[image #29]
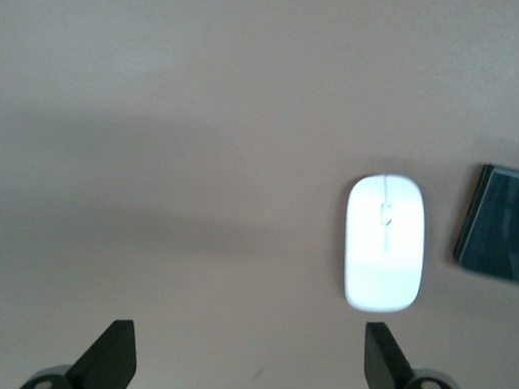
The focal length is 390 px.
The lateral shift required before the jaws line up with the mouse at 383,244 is 90 mm right.
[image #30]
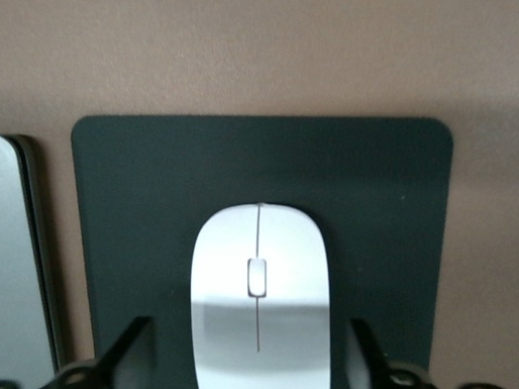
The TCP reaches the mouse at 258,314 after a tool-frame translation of 4 mm right, 15 mm up and 4 mm back.
